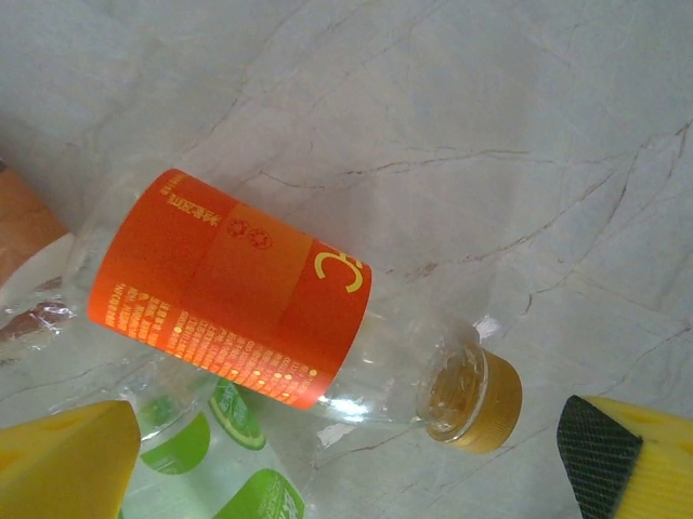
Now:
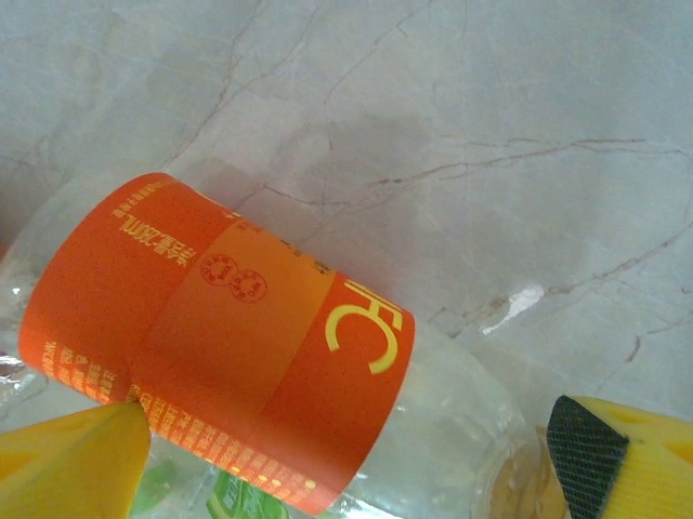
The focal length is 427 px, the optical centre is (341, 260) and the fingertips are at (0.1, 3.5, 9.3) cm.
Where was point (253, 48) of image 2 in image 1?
[259, 72]
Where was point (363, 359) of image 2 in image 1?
[341, 283]
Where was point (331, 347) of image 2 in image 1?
[320, 276]
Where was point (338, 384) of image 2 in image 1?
[327, 298]
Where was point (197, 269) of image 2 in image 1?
[224, 228]
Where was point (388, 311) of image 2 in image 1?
[352, 259]
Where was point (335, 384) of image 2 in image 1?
[325, 298]
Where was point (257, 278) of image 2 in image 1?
[264, 234]
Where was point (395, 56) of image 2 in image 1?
[360, 85]
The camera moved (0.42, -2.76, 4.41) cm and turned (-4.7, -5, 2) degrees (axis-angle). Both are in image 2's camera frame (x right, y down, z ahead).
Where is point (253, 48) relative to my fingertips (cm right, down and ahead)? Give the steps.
Same point in image 1: (259, 72)
Lens distortion: small
Corrected for the turn = (259, 72) rotated by (4.7, 5, -2) degrees = (287, 34)
Shift in x = 287 - 253 = 34 px
Pixels from centre = 287 - 341 = -54 px
Depth = (focal length × move right - pixels from centre × move ahead) / shift = (427 × 0.42 - (-54) × 4.41) / 34 = (179.34 - (-238.14)) / 34 = 417.48 / 34 = 12.3 cm
Right of the camera = (x - centre x) × depth / focal length = (253 - 341) × 12.3 / 427 = -2.5 cm
Down from the camera = (y - centre y) × depth / focal length = (48 - 260) × 12.3 / 427 = -6.1 cm
Offset = (right, down, depth) - fingertips = (-2.5, -6.1, 12.3) - (0.1, 3.5, 9.3) = (-2.6, -9.6, 3.0) cm
Between the fingers? no
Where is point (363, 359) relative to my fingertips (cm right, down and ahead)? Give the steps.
Same point in image 1: (341, 283)
Lens distortion: small
Corrected for the turn = (341, 283) rotated by (4.7, 5, -2) degrees = (379, 247)
Shift in y = 247 - 359 = -112 px
Pixels from centre = 247 - 260 = -13 px
Depth = (focal length × move down - pixels from centre × move ahead) / shift = (427 × (-2.76) - (-13) × 4.41) / (-112) = (-1178.52 - (-57.33)) / (-112) = -1121.19 / (-112) = 10.0 cm
Right of the camera = (x - centre x) × depth / focal length = (363 - 341) × 10.0 / 427 = 0.5 cm
Down from the camera = (y - centre y) × depth / focal length = (359 - 260) × 10.0 / 427 = 2.3 cm
Offset = (right, down, depth) - fingertips = (0.5, 2.3, 10.0) - (0.1, 3.5, 9.3) = (0.4, -1.2, 0.7) cm
Between the fingers? maybe
